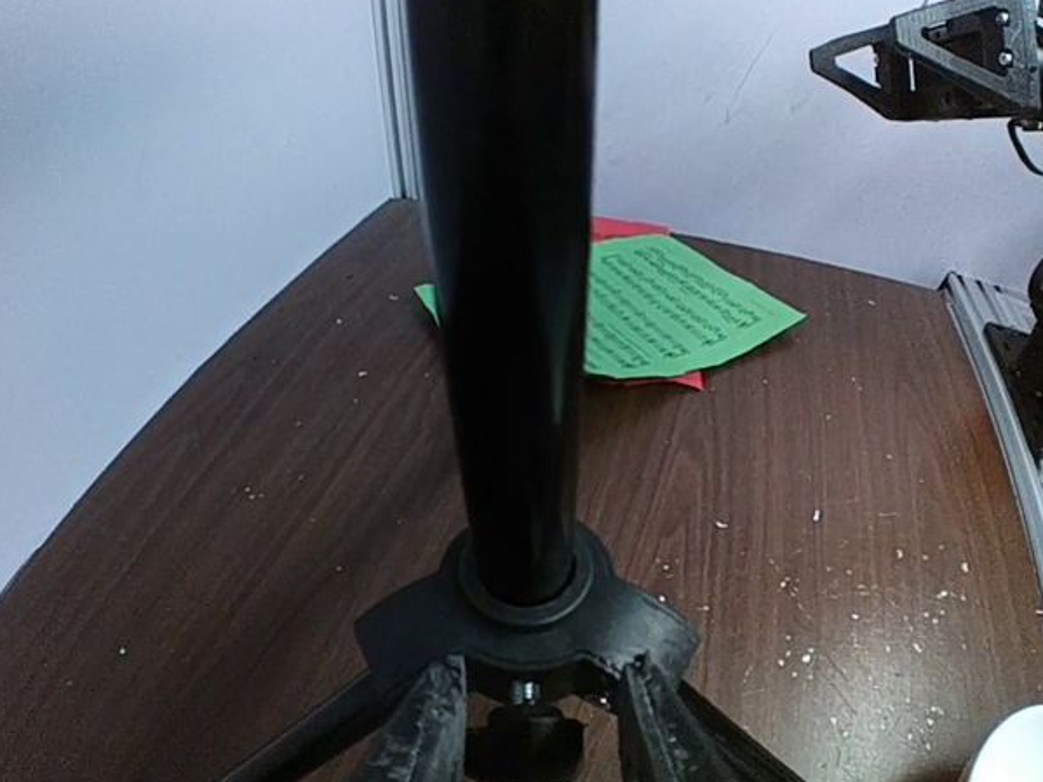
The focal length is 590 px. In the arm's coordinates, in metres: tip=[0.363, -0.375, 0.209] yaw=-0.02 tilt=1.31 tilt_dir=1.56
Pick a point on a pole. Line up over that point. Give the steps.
Pole: at (498, 21)
Going straight down, the gripper lands at: (543, 699)
Gap right in the picture ≈ 0.000 m
Gap up in the picture ≈ 0.016 m
Picture right, in the arm's axes = (cos(yaw), sin(yaw)) = (cos(-0.02), sin(-0.02)) = (1.000, -0.020)
Picture up, in the arm's axes = (-sin(yaw), cos(yaw)) = (0.020, 1.000)
Move = gap right × picture right + gap up × picture up = 0.000 × (1.000, -0.020) + 0.016 × (0.020, 1.000) = (0.000, 0.016) m
Target = tip + move = (0.363, -0.375) + (0.000, 0.016) = (0.363, -0.359) m
Distance to move = √(0.000² + 0.016²) = 0.016 m
Lined up already (within 0.02 m)? 0.016 < 0.02, so yes
